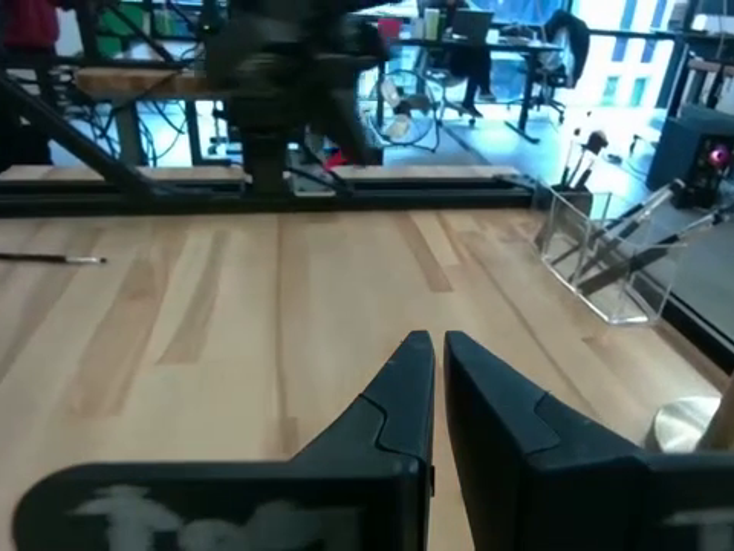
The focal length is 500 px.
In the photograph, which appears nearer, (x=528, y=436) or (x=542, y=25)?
(x=528, y=436)

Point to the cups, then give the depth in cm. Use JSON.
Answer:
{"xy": [597, 251], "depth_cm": 46.5}

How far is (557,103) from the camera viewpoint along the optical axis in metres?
4.45

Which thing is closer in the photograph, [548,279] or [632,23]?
[548,279]

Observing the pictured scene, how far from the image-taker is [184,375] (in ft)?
1.20

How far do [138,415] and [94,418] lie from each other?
2.6 centimetres

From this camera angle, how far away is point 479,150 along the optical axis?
3.65m

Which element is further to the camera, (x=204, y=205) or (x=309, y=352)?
(x=204, y=205)

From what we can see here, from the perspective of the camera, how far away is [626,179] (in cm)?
331.9

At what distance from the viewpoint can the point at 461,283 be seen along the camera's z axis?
49.1 centimetres

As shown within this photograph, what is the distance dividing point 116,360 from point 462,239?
374 mm

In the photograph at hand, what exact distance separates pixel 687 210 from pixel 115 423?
3.42 metres

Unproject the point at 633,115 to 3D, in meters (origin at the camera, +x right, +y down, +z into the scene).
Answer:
(2.368, -1.418, 4.234)

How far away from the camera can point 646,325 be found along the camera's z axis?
0.43 meters

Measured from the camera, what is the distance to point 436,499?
279 millimetres

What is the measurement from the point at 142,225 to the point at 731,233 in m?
3.14

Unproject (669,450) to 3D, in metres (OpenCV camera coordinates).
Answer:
(0.186, 0.108, 0.294)

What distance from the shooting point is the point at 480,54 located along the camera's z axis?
148.85 inches
